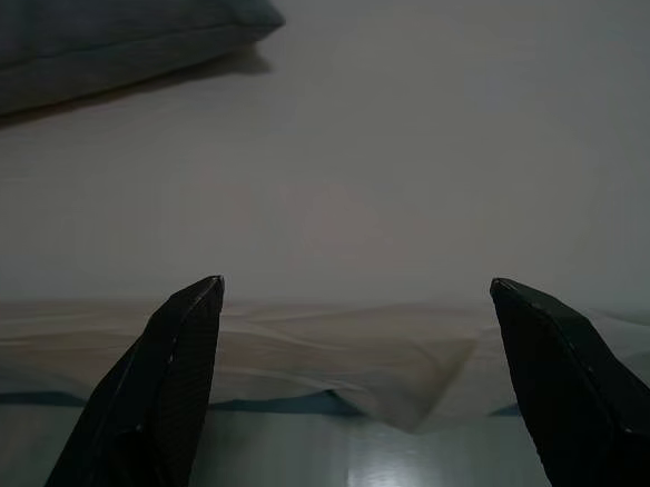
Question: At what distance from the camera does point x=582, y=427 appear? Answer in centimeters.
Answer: approx. 7.5 cm

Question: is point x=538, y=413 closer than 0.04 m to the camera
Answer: nope

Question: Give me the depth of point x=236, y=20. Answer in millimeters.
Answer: approx. 367 mm

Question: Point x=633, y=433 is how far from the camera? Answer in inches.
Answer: approx. 2.6 in

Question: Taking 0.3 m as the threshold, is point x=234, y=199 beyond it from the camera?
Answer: yep

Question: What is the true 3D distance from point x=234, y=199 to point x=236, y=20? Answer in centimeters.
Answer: approx. 14.9 cm

